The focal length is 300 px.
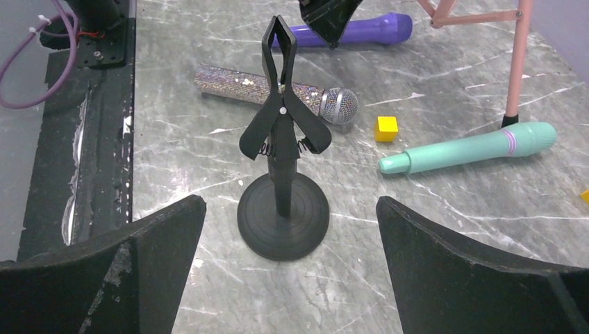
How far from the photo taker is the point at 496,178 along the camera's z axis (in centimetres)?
40.0

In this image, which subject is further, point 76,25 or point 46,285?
point 76,25

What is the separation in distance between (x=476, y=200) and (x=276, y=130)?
32.9cm

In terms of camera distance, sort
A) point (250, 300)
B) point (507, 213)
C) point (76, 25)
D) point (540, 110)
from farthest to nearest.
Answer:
point (76, 25), point (540, 110), point (507, 213), point (250, 300)

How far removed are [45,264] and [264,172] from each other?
33.0cm

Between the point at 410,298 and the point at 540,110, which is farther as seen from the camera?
the point at 540,110

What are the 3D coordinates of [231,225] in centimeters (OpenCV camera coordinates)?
(-8.1, 7.1, 35.9)

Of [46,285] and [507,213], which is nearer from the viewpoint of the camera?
[46,285]

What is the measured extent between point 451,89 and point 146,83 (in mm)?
473

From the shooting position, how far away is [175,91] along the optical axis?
45.3cm

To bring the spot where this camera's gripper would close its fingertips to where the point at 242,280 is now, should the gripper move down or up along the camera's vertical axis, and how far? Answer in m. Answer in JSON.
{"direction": "down", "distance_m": 0.108}

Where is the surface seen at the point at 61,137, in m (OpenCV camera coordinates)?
(-0.323, -0.038, 0.404)

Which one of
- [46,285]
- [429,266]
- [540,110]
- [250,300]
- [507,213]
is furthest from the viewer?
[540,110]

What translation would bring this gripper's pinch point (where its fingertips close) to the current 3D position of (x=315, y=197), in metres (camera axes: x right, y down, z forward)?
(0.025, 0.021, 0.221)

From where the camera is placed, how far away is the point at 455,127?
438 mm

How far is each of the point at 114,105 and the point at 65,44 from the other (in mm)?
161

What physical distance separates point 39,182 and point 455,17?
608 millimetres

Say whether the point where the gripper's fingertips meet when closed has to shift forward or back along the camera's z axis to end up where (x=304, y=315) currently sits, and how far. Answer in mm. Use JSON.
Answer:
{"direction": "forward", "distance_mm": 167}

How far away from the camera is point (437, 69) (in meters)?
0.491

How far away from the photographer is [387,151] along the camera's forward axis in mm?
415

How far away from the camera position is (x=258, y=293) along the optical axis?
1.065ft

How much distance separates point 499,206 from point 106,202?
49.2cm

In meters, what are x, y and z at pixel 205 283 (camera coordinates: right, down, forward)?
(-0.103, 0.128, 0.328)

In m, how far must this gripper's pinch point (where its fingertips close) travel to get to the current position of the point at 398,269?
0.058

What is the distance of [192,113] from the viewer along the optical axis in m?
0.435

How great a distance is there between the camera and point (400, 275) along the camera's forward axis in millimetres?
116

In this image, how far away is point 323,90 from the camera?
40.6 centimetres
